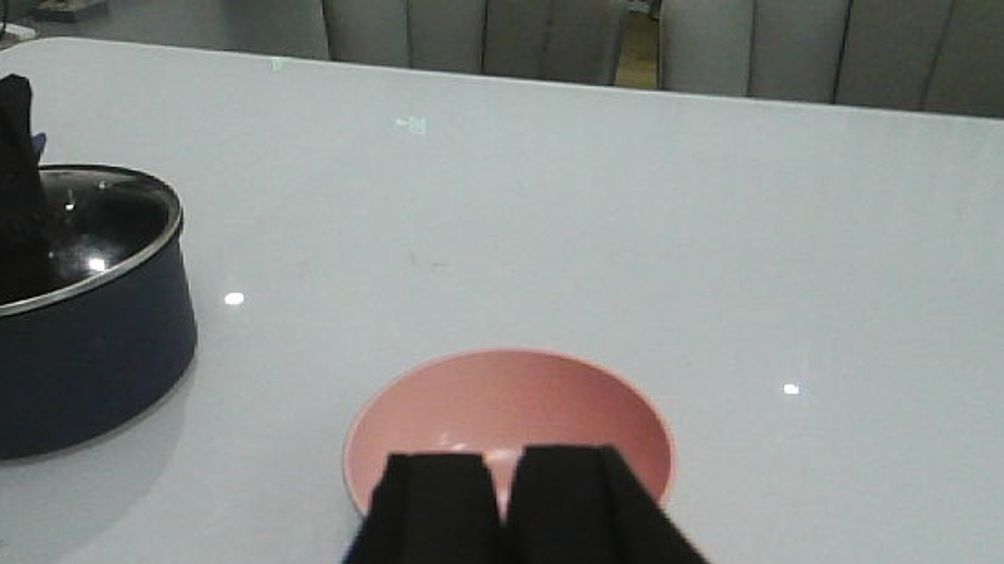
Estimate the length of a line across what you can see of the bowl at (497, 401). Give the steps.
True span ≈ 13.1 cm
Edge pixels: (349, 433), (666, 425)
Span in the image = √((666 - 349)² + (433 - 425)²) = 317 px
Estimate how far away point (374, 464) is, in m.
0.38
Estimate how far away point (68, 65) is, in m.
1.01
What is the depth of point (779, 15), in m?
1.23
